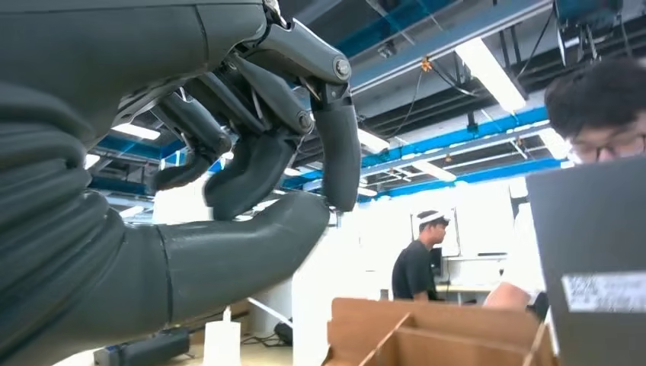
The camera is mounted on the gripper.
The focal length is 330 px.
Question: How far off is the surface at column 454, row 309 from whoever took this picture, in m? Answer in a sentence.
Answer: The z-distance from the camera to the surface at column 454, row 309 is 0.227 m.

